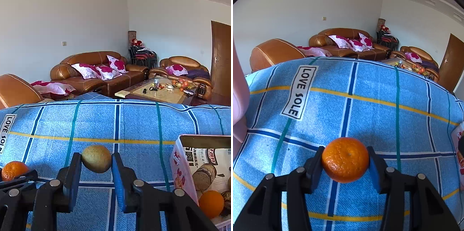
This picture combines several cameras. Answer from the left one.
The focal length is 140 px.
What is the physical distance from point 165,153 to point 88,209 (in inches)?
6.15

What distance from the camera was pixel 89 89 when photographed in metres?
1.827

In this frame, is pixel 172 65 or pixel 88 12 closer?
pixel 88 12

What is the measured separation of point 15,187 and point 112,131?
176 millimetres

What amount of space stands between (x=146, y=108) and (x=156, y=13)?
448.1 cm

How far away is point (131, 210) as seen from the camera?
6.4cm

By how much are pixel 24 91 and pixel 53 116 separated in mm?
811

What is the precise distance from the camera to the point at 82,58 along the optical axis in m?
2.437

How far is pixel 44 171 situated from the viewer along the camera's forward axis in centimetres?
18.3

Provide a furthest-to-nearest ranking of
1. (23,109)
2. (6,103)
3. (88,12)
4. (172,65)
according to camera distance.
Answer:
1. (172,65)
2. (88,12)
3. (6,103)
4. (23,109)

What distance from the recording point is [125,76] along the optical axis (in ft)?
8.542

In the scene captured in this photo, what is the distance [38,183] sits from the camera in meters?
0.163

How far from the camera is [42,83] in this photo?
1267mm

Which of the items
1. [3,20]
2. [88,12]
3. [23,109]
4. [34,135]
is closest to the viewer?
[34,135]

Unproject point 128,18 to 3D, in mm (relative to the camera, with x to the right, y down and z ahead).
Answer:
(560, -3204, 3709)

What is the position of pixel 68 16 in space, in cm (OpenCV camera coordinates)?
(-85.6, -203.4, 211.6)

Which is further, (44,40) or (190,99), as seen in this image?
(44,40)

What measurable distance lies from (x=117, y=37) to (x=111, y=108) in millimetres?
3936

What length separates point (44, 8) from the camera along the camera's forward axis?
65.00 inches

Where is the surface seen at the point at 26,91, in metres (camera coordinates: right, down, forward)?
(-0.641, -0.182, 0.833)

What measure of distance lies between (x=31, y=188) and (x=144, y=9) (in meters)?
4.844

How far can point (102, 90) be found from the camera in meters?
2.009

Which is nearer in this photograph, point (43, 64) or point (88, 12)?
point (43, 64)
